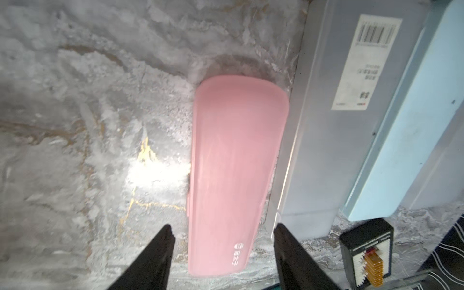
gripper move toward the pink pencil case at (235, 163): 0.007 m to the right, 0.014 m up, 0.050 m forward
